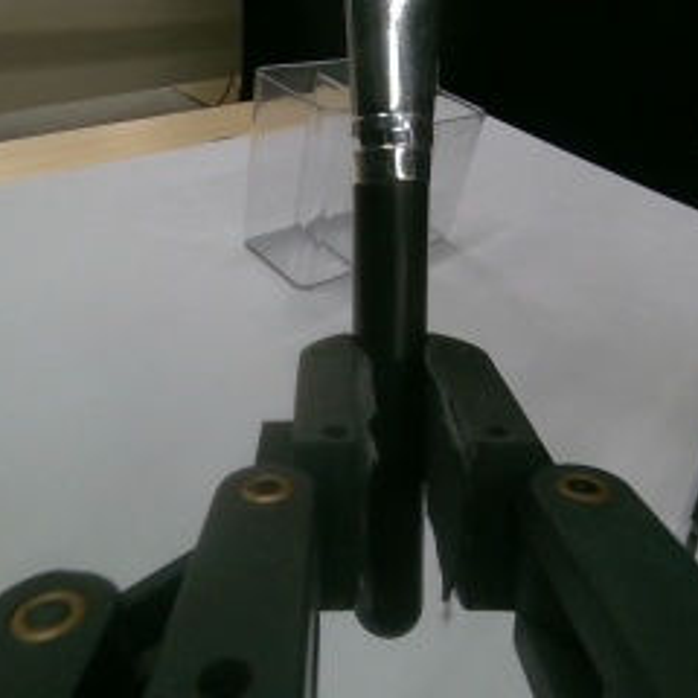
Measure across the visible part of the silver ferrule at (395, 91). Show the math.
Actual size ≈ 1.1 cm
Edge pixels: (353, 91), (434, 91)
Size in the image = 434 - 353 = 81 px
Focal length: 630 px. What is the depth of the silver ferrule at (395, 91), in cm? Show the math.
Depth = focal length · actual size / size in the image = 630 · 1.1 / 81 = 8.6 cm
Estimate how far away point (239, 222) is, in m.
0.391
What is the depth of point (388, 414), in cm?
8.9
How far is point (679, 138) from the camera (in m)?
0.788
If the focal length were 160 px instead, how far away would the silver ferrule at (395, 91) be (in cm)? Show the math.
Depth = focal length · actual size / size in the image = 160 · 1.1 / 81 = 2.2 cm
